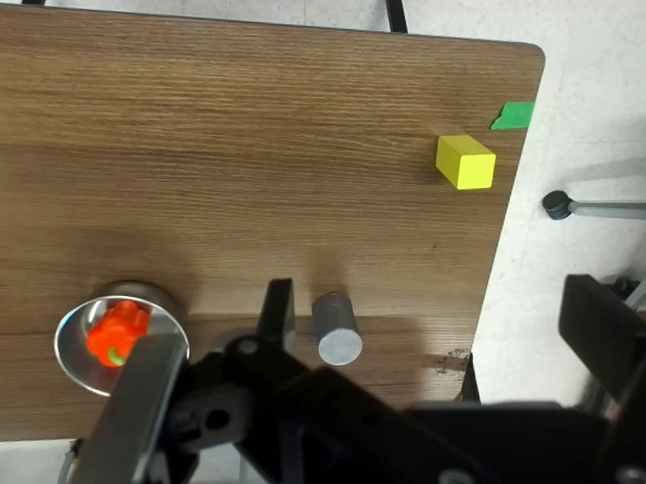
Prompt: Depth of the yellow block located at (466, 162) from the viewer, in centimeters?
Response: 41.1 centimeters

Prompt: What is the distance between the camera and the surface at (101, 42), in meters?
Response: 0.394 meters

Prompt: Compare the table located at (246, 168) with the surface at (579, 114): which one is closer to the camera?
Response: The table located at (246, 168)

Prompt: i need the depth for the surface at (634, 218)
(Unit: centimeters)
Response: 122.3 centimeters

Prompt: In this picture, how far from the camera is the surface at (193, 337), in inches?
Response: 21.1 inches

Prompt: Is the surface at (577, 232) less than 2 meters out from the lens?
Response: Yes

